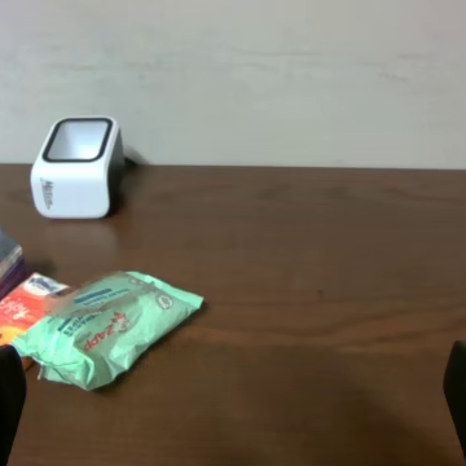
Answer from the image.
1. If the camera were level and pointing due north, would the package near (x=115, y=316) be toward the east or west?
west
2. Would a coin placed midway between the package and the packet near (x=17, y=312) be on the right of the packet near (x=17, y=312) in the photo?
yes
3. The packet near (x=17, y=312) sits toward which compass direction, west or east, if this photo was taken with the camera level and looking south?
east
